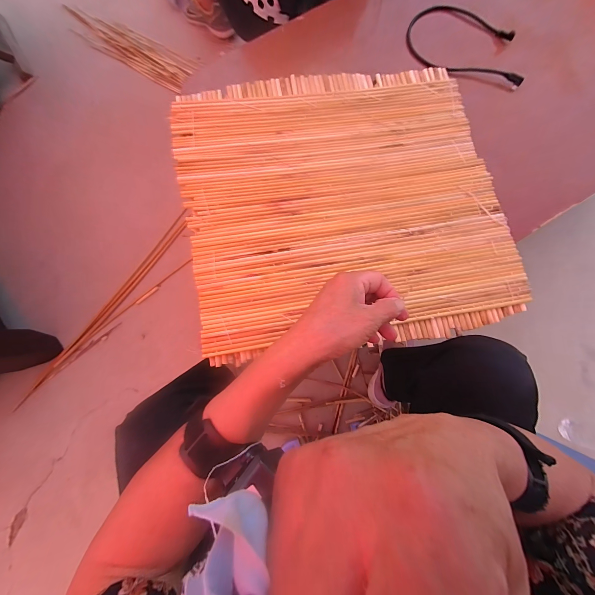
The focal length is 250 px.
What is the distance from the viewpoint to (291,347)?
209 mm

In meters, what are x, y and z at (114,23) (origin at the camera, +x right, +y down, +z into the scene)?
(-0.654, -0.980, 0.897)

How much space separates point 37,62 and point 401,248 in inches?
54.65

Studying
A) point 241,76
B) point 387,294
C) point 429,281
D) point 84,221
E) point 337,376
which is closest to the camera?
point 387,294

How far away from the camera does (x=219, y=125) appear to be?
421 mm

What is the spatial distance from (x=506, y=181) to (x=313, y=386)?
2.204 ft

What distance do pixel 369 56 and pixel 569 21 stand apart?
1.366 ft

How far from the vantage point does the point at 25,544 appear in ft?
2.293

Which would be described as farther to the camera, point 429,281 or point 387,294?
point 429,281

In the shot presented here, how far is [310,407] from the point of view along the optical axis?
2.457ft

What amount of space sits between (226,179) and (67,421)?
853 mm

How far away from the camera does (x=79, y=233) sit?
843mm

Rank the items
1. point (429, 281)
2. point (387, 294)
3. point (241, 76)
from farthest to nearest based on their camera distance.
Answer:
point (241, 76), point (429, 281), point (387, 294)

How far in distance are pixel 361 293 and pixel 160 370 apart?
0.771 meters

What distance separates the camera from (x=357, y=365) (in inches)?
30.08

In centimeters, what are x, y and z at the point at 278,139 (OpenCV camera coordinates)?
(-3.1, -26.7, 42.5)

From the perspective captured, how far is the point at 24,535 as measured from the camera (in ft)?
2.294

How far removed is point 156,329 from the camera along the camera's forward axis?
0.783m

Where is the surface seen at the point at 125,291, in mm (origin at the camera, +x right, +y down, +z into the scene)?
(-538, -20, 783)

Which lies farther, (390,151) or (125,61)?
(125,61)

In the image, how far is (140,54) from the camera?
34.74 inches

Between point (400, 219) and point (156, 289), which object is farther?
point (156, 289)

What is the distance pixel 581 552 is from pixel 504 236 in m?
0.390
